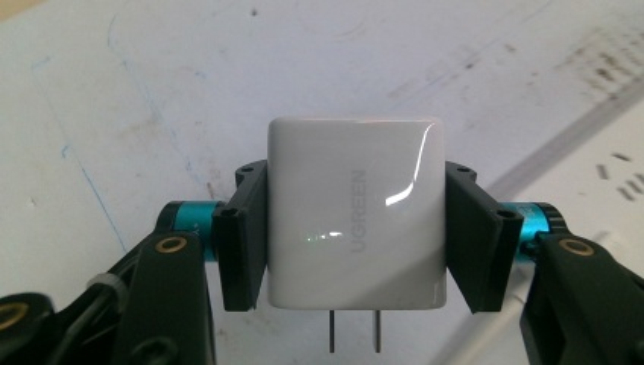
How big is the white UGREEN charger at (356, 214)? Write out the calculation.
Real size ≈ 5.0 cm
Endpoints: (356, 120), (356, 309)
Size in pixels = 309 - 120 = 189 px
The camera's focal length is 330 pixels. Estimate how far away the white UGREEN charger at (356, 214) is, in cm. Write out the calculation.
Distance from the camera = focal length * real size / size in pixels = 330 * 5.0 / 189 = 8.7 cm
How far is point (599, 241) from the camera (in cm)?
14.9
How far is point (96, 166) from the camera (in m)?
0.192
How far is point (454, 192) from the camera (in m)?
0.088
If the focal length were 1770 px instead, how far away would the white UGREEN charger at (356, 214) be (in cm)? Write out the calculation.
Distance from the camera = focal length * real size / size in pixels = 1770 * 5.0 / 189 = 46.8 cm
